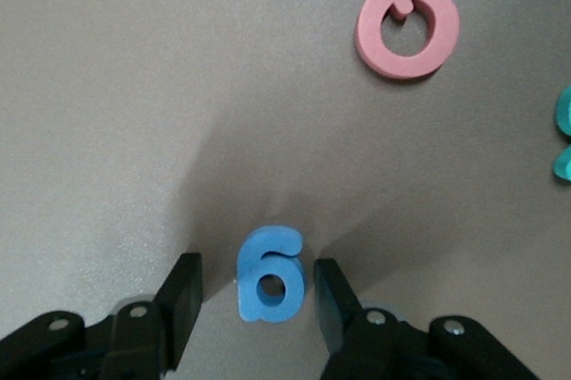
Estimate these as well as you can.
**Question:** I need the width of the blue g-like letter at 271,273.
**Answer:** 0.9 inches

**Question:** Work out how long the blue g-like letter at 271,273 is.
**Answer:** 1.4 inches

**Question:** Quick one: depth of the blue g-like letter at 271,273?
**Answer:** 5.8 inches

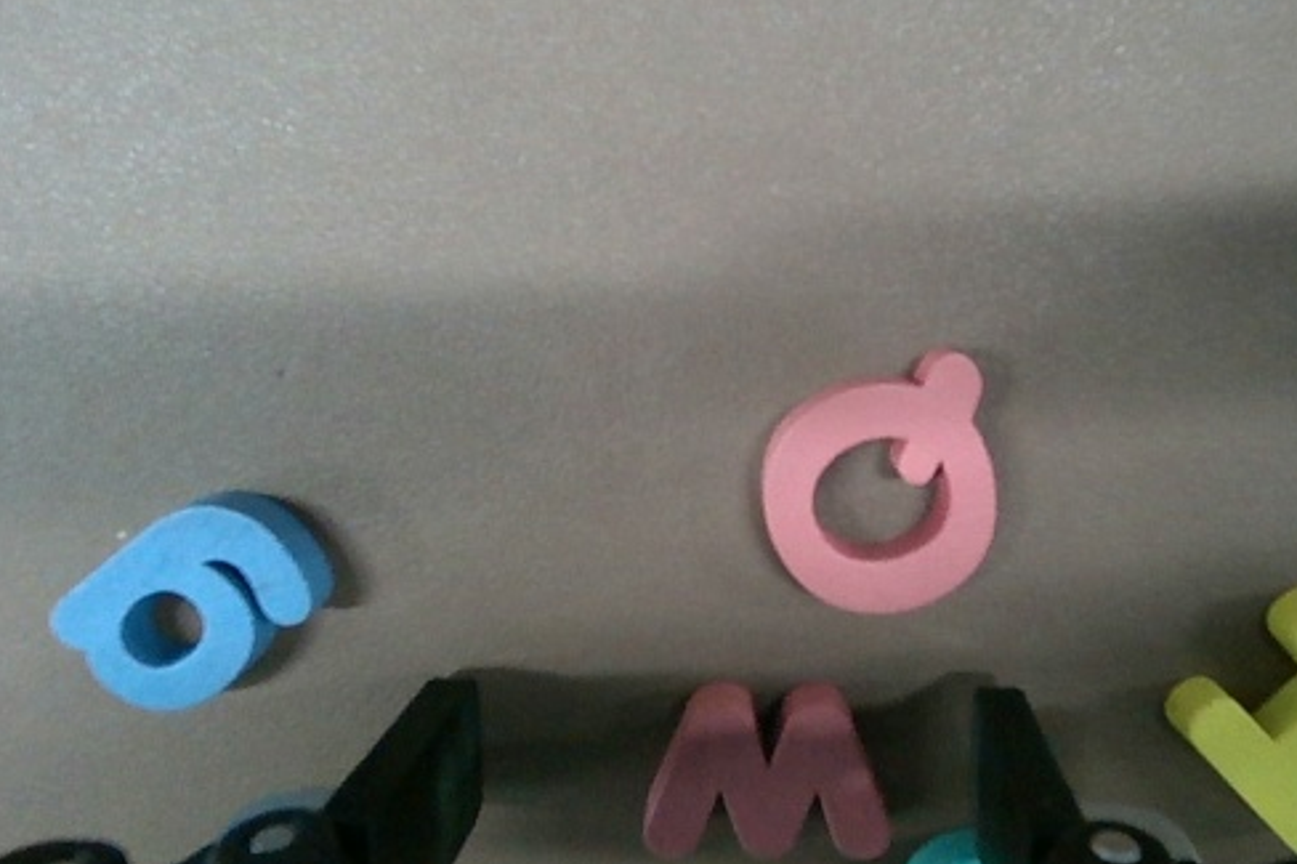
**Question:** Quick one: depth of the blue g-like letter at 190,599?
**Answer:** 5.5 inches

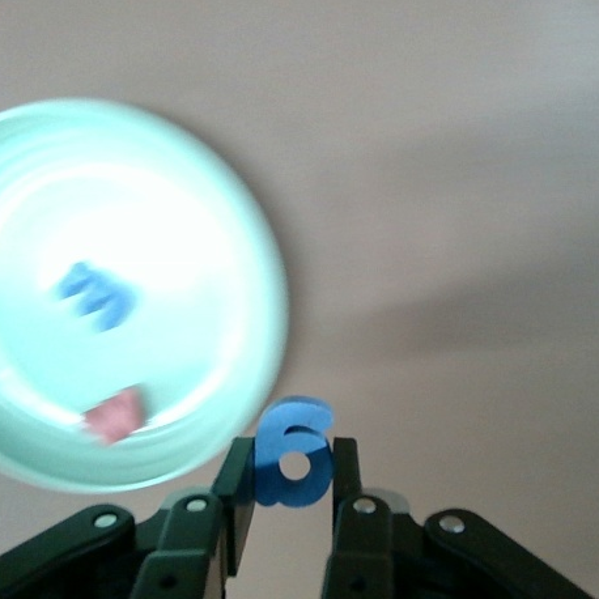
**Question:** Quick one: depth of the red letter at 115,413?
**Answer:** 11.1 inches

